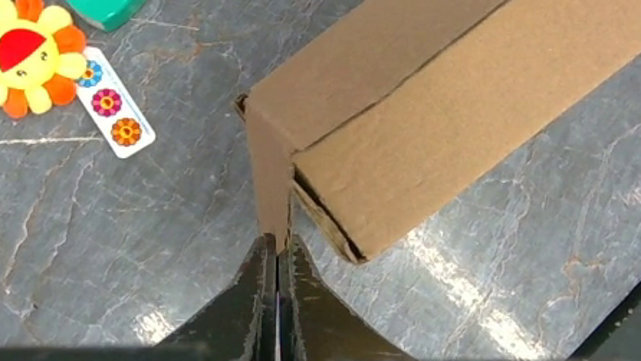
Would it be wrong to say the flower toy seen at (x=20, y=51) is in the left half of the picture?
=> no
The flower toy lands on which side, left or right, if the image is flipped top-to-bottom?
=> left
